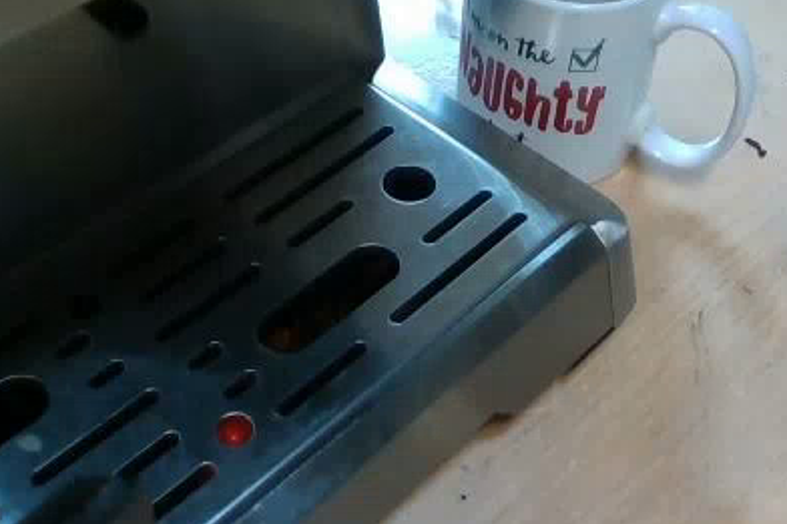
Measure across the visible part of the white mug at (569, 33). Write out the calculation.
Real span: about 11.0 cm
Edge pixels: (460, 27), (746, 45)
Span in pixels = sqrt((746 - 460)^2 + (45 - 27)^2) = 287 px
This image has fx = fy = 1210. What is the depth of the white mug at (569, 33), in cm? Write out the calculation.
Distance = focal length * real span / span in pixels = 1210 * 11.0 / 287 = 46.4 cm
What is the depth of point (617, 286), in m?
0.428
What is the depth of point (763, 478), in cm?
42.3
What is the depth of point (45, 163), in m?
0.362
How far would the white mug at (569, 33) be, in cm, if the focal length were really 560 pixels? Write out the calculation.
Distance = focal length * real span / span in pixels = 560 * 11.0 / 287 = 21.5 cm
